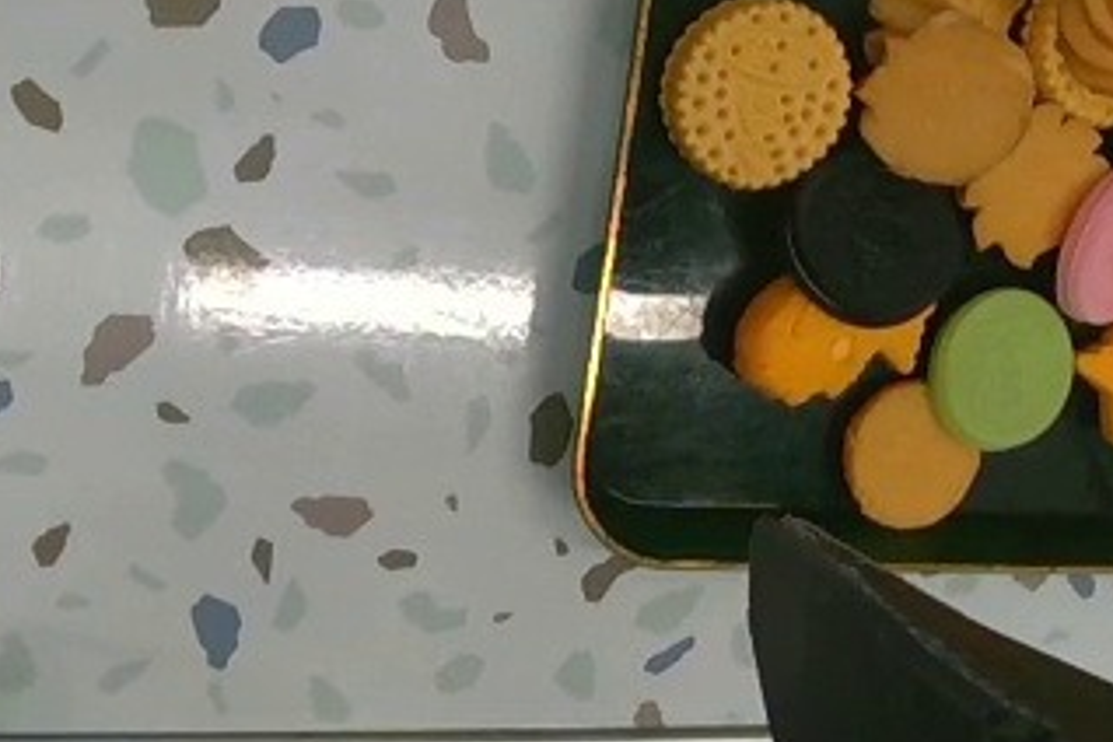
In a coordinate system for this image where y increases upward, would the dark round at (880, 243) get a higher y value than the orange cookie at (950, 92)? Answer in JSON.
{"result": "no"}
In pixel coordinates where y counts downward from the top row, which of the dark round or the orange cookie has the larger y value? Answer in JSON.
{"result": "the dark round"}
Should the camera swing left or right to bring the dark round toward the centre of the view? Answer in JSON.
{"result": "right"}
